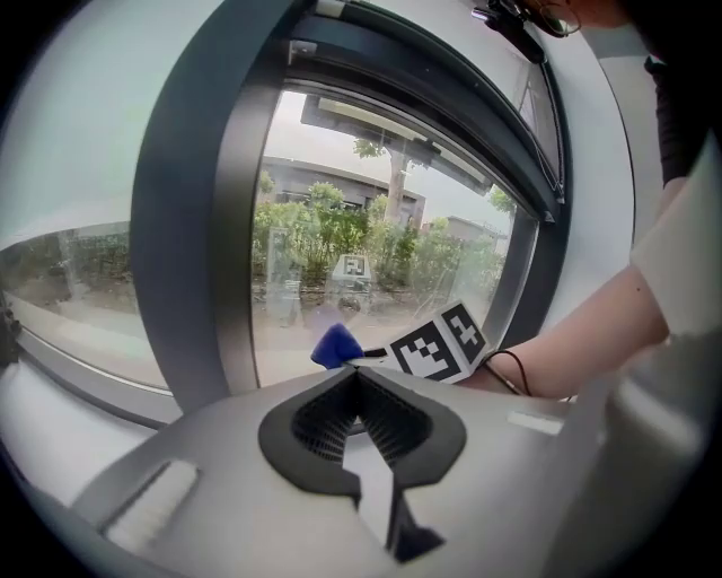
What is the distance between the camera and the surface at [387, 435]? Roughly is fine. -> That's 8 centimeters.
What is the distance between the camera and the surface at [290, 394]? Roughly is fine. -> That's 7 centimeters.
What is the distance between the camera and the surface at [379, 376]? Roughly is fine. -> That's 9 centimeters.
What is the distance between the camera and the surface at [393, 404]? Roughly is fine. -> That's 7 centimeters.
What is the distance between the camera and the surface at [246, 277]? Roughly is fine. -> That's 21 centimeters.
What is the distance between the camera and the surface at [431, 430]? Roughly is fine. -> That's 5 centimeters.
